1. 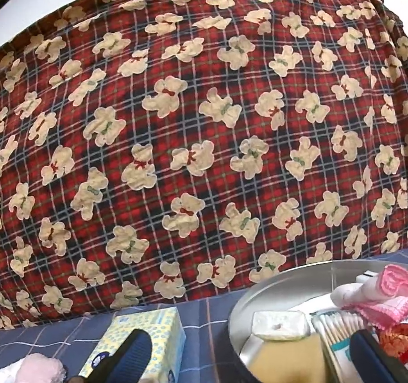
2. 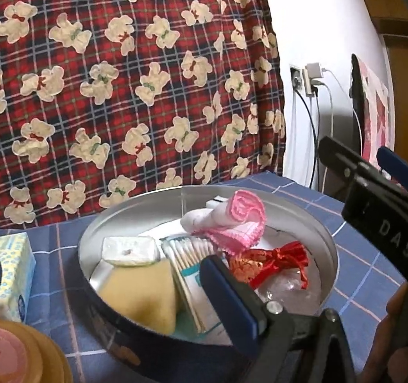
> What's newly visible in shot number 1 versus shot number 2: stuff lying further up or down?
up
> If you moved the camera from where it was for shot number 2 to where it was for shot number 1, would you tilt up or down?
up
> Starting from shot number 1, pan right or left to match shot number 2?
right
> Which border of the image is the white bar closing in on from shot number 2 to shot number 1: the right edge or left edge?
right edge
